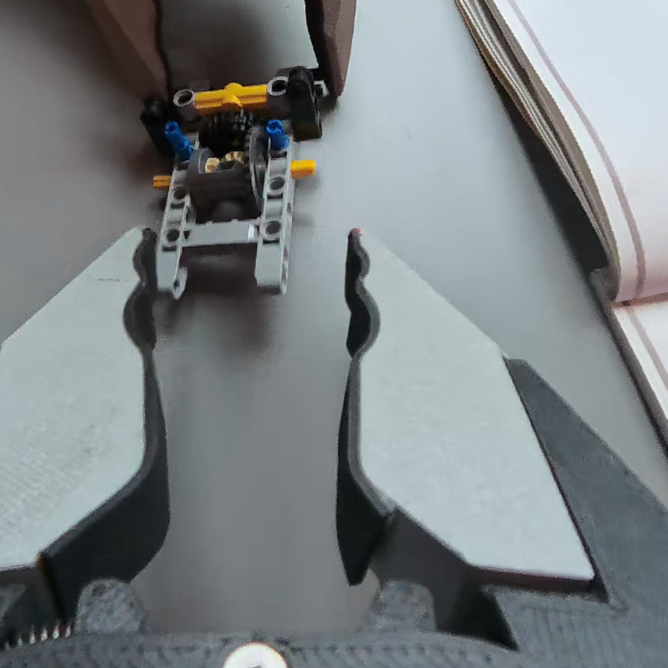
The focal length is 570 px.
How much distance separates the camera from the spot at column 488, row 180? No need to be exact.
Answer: 0.20 meters.
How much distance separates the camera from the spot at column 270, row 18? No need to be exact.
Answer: 0.21 meters.
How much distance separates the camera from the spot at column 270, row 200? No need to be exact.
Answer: 0.17 meters.
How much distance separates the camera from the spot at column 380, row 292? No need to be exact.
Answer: 0.11 meters.
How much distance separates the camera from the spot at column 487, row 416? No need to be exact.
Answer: 0.09 meters.
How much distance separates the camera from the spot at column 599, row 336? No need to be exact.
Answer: 0.18 meters.
